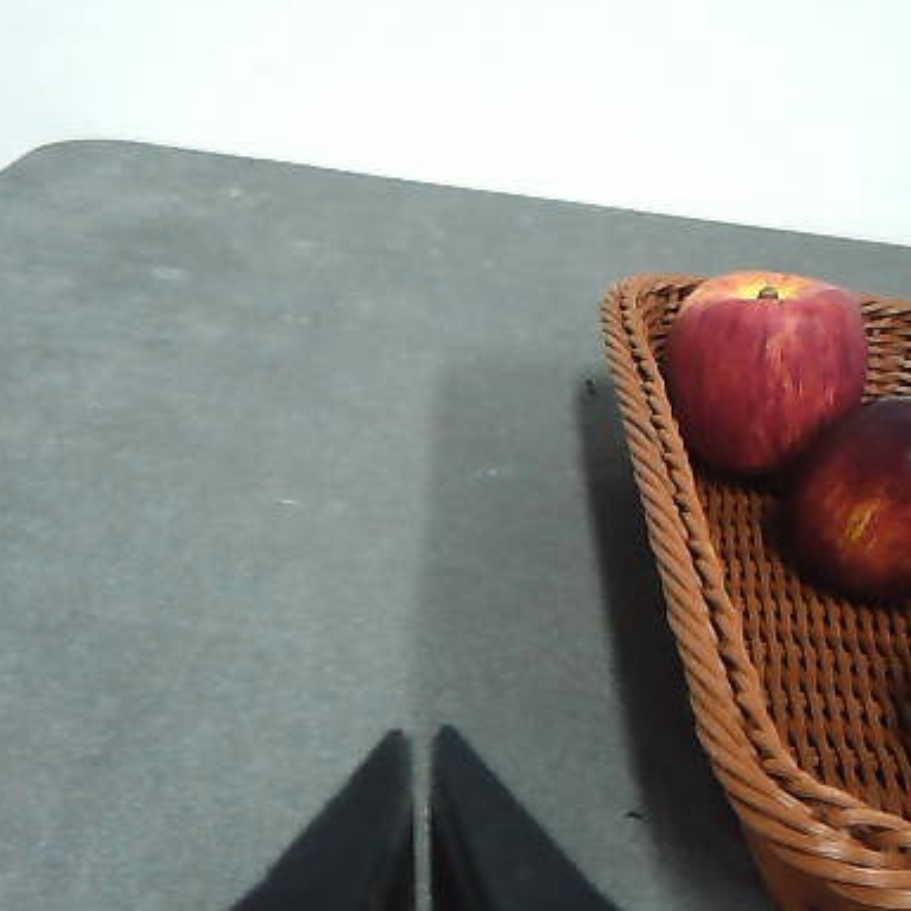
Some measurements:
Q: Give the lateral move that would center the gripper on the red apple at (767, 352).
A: 11.3 centimeters to the right
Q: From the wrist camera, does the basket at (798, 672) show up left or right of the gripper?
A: right
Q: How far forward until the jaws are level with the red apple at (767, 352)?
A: around 24.9 centimeters
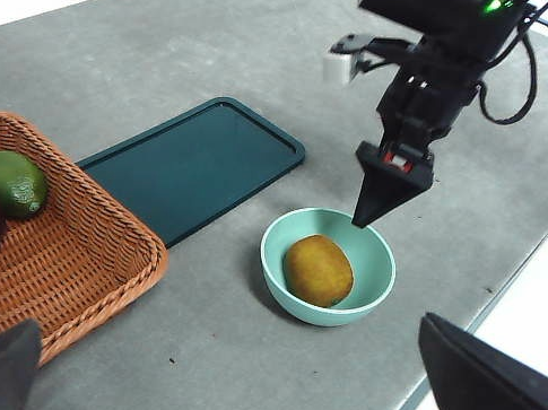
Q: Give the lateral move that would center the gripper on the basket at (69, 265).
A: 15.6 centimeters to the left
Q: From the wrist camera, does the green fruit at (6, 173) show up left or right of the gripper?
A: left
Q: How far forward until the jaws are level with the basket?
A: around 33.3 centimeters
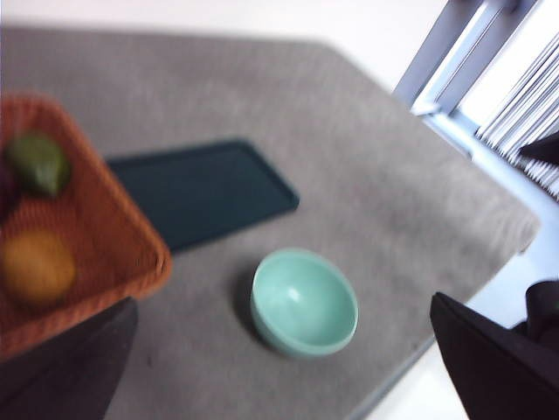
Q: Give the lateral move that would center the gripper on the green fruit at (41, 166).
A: 24.3 centimeters to the left
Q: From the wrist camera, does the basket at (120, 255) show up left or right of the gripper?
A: left
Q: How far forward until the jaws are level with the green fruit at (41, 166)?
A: around 28.0 centimeters
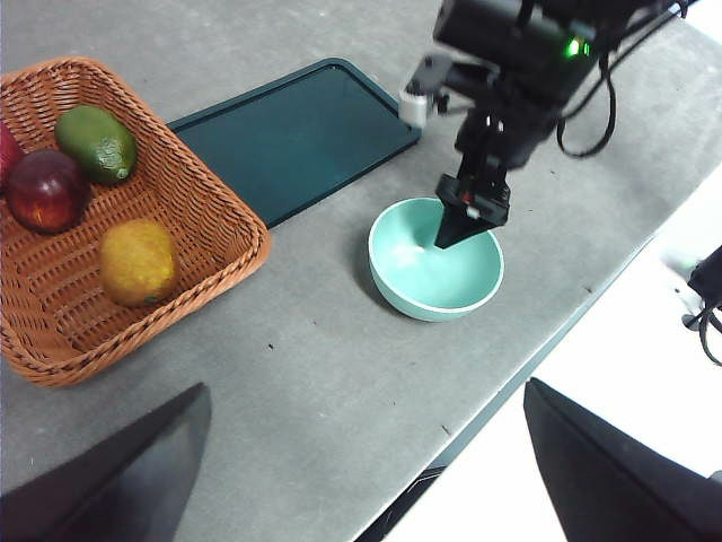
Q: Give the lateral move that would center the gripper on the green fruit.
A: 23.8 centimeters to the left
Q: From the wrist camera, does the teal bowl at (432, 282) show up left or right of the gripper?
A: right
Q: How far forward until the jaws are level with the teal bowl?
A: around 34.5 centimeters
